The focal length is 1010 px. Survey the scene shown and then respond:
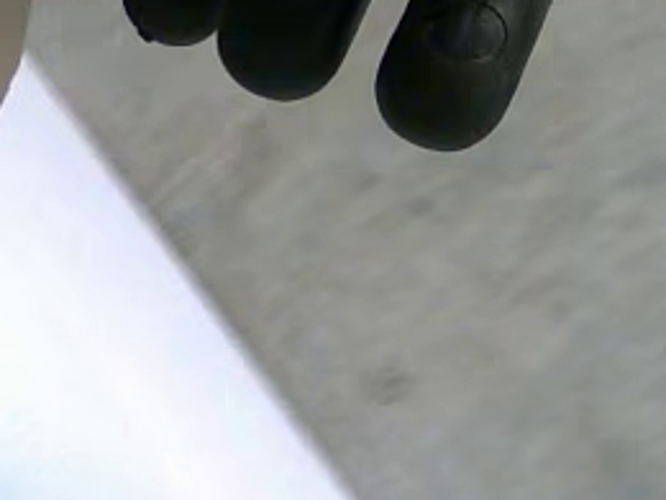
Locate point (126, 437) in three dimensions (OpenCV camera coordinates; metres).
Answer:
(-0.114, 0.103, 0.564)

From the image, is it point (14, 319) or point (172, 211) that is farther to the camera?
point (172, 211)

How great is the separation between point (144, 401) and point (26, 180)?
0.174m

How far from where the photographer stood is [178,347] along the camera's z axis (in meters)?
0.674

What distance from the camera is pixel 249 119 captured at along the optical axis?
73.5cm

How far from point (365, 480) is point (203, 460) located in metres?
0.155

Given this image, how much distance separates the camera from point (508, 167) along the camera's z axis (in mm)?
676

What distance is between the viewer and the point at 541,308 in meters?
0.678

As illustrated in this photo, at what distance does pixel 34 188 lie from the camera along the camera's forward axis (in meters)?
0.662

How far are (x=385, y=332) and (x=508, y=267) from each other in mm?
93

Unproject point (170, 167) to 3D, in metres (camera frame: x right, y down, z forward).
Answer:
(-0.123, -0.062, 0.762)

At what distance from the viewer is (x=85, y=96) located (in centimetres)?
78.3

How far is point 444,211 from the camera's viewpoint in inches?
27.29

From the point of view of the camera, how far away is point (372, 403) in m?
0.722

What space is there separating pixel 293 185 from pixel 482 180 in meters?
0.131

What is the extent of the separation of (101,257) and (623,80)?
347mm

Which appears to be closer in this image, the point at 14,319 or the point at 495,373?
the point at 14,319

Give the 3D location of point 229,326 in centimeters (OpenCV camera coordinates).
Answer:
(-7.7, 5.6, 75.3)

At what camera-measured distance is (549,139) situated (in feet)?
2.183

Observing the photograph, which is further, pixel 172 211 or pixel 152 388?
pixel 172 211

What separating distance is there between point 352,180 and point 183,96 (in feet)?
0.480
